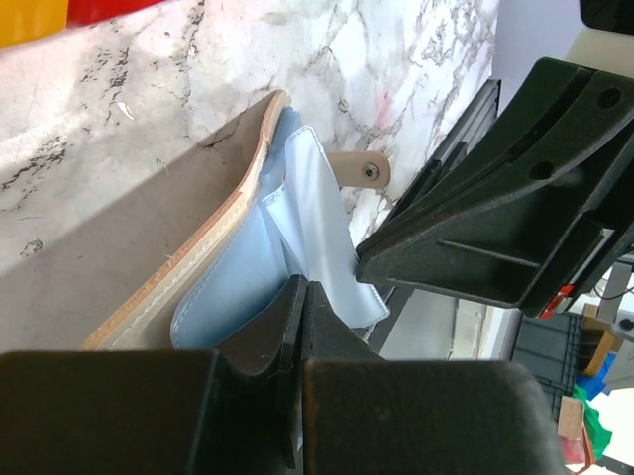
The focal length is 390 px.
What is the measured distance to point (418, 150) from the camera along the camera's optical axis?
39.1 centimetres

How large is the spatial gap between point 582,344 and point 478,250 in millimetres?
2861

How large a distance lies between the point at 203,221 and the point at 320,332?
0.094 m

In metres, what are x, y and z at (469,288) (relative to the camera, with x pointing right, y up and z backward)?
(0.068, -0.021, -0.175)

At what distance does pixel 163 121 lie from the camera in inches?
5.47

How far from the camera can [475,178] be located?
0.161 meters

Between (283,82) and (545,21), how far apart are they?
57.5cm

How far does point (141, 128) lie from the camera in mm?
132

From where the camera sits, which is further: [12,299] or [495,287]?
[495,287]

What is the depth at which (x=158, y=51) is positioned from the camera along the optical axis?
0.431ft

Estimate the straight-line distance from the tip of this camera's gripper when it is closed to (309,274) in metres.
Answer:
0.008

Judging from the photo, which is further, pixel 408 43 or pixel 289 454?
pixel 408 43

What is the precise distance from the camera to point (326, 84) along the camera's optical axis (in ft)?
0.730

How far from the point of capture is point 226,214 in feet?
0.403

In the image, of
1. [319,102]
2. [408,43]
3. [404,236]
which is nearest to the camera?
[404,236]

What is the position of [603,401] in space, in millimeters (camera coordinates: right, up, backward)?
(1685, -944, -2275)

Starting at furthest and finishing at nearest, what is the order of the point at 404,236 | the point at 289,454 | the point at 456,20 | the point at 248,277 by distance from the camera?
1. the point at 456,20
2. the point at 404,236
3. the point at 248,277
4. the point at 289,454

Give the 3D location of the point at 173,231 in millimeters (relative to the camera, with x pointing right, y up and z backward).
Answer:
(-58, 4, -153)

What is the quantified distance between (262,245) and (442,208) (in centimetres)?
7.4

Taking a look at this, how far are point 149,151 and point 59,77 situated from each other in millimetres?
34

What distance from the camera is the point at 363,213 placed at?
30.8 centimetres

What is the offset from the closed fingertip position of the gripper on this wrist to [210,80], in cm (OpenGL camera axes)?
(-3.7, 8.3, -0.3)

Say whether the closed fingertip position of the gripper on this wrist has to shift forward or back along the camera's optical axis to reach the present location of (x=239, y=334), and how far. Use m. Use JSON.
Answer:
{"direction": "back", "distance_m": 0.059}

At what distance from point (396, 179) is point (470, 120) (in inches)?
10.61

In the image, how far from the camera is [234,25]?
15.6 centimetres

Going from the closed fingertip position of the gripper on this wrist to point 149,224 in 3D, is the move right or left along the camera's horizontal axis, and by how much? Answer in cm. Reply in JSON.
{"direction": "left", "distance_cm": 5.7}

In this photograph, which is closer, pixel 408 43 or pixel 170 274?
pixel 170 274
